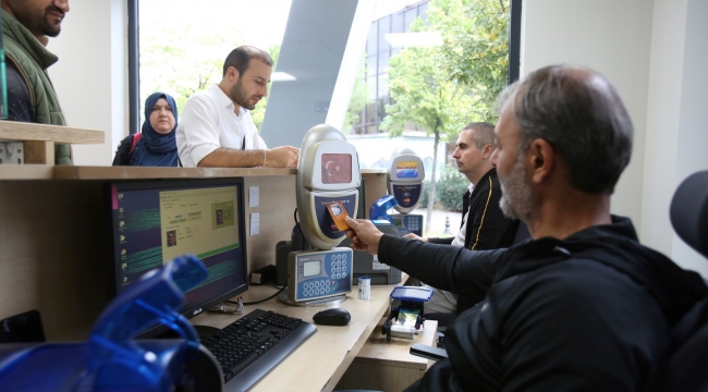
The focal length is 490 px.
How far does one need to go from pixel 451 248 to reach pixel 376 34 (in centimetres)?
336

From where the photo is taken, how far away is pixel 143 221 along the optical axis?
1.11 metres

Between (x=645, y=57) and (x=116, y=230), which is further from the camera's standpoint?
(x=645, y=57)

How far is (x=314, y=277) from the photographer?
1.72 meters

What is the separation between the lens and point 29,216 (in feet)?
3.30

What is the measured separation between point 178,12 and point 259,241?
3.60m

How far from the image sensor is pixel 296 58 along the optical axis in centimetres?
500

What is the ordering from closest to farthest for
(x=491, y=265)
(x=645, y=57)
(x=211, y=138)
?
(x=491, y=265)
(x=211, y=138)
(x=645, y=57)

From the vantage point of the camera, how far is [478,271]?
1.36 meters

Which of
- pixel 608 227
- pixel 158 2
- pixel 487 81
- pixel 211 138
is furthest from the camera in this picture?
pixel 158 2

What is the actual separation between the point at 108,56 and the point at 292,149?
3140mm

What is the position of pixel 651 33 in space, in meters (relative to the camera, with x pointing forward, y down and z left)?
(3.14, -1.05, -1.93)

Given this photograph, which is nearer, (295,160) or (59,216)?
(59,216)

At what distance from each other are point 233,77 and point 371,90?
6.56 feet

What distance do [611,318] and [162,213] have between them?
0.97m

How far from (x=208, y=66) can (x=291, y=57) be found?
2.73 ft

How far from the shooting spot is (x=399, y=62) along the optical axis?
14.0 feet

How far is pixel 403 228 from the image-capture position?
3447mm

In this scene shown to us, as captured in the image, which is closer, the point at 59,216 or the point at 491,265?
the point at 59,216

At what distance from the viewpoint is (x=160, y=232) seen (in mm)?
1168

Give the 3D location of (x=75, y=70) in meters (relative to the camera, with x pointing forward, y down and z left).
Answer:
(4.21, -1.09, 2.41)

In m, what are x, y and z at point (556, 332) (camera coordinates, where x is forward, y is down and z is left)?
(0.76, 0.21, -0.31)

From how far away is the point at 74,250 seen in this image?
1129mm
